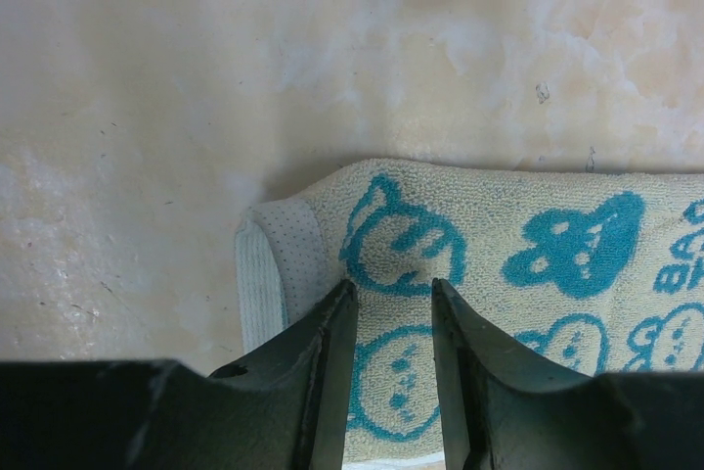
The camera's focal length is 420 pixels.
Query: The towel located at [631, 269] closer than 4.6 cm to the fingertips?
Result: No.
